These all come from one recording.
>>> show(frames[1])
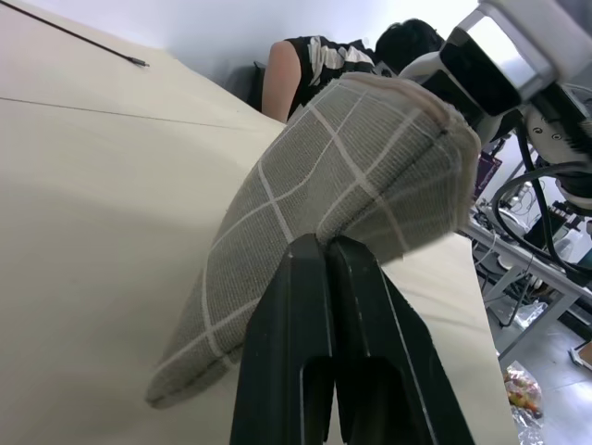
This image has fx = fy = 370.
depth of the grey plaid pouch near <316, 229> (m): 0.094
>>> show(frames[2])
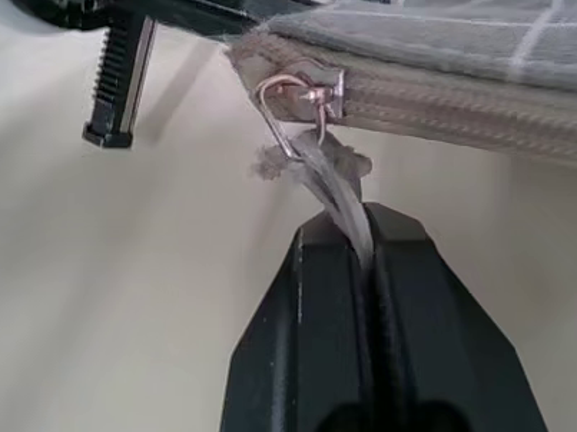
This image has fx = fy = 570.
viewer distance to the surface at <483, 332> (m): 0.066
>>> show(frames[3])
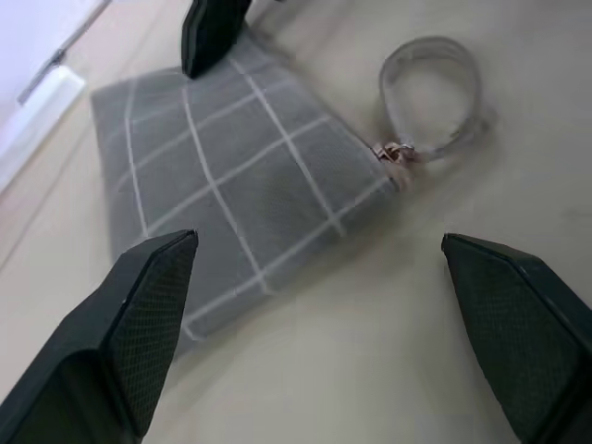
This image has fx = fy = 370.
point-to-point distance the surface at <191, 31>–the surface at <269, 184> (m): 0.109
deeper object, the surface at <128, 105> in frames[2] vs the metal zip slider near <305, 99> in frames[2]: surface at <128, 105> in frames[2]
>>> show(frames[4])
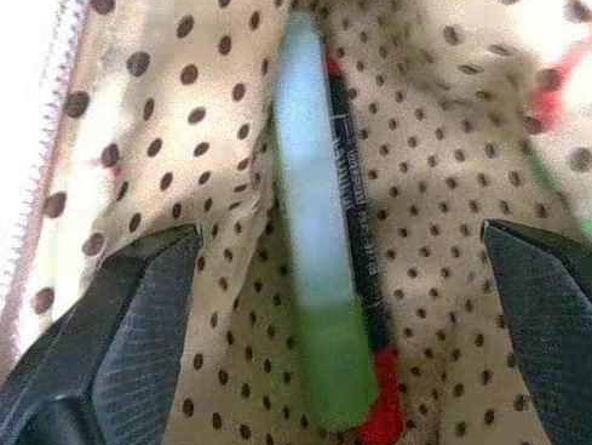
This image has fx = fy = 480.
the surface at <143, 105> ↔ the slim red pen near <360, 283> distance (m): 0.093
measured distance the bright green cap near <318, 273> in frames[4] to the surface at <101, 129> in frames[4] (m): 0.080
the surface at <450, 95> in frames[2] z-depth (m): 0.076
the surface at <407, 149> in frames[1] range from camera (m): 0.087
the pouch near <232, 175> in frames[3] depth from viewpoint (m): 0.138
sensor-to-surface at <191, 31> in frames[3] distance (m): 0.182
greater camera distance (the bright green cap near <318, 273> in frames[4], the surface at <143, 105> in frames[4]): bright green cap near <318, 273> in frames[4]
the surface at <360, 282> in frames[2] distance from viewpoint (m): 0.070
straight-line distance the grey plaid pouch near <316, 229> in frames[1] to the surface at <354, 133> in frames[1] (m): 0.033
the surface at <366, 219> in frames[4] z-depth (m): 0.156
